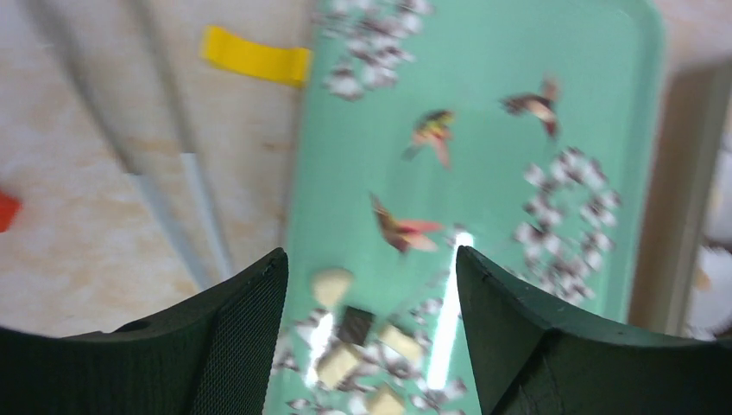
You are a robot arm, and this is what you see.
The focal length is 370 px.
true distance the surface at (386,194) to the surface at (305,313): 119 millimeters
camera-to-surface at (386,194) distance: 313 millimeters
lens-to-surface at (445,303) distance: 325 millimeters
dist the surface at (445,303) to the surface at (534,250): 95 millimeters
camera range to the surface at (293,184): 302 millimeters
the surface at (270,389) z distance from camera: 304 millimeters
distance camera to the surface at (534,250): 336 millimeters
